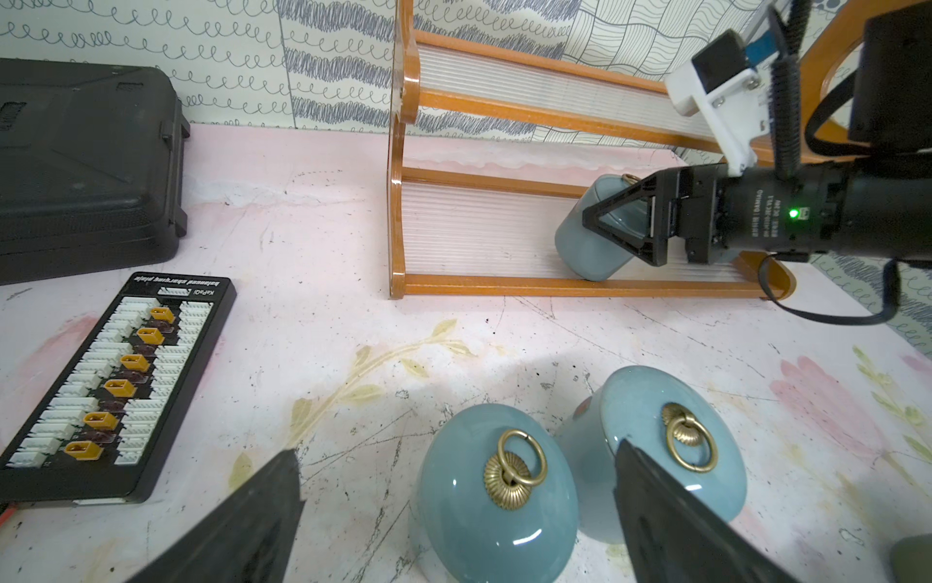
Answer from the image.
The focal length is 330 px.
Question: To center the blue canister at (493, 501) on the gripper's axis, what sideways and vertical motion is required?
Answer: 0.6 inches to the right, 2.0 inches down

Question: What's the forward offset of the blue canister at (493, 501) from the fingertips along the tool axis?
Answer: roughly 0.9 inches

